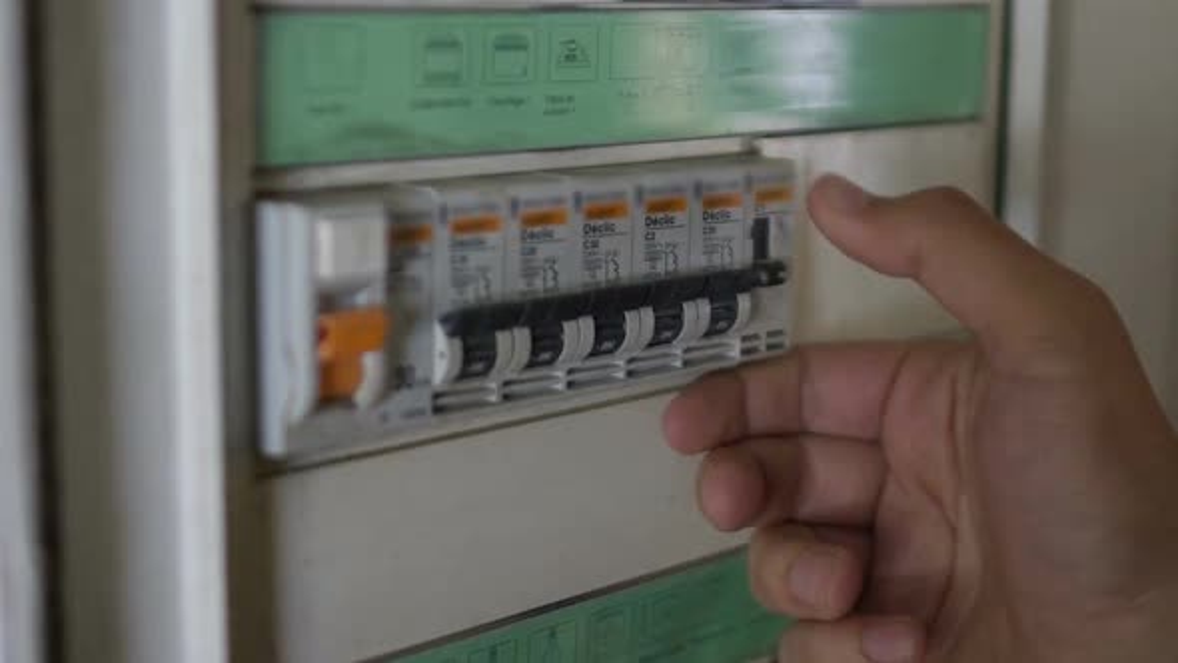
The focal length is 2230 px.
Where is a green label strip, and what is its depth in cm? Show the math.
Pixel: (599, 78)
Endpoints: (264, 90), (983, 60)
Span in pixels = √((983 − 264)² + (90 − 60)²) = 720 px
Physical span ≈ 16.4 cm
Distance = focal length × physical span ÷ span in pixels = 2230 × 16.4 ÷ 720 = 50.8 cm
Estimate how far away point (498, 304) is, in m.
0.482
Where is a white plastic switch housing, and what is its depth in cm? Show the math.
Pixel: (514, 298)
Endpoints: (262, 346), (785, 242)
Span in pixels = √((785 − 262)² + (346 − 242)²) = 533 px
Physical span ≈ 11.6 cm
Distance = focal length × physical span ÷ span in pixels = 2230 × 11.6 ÷ 533 = 48.5 cm
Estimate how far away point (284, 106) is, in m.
0.456
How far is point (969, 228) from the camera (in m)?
0.491
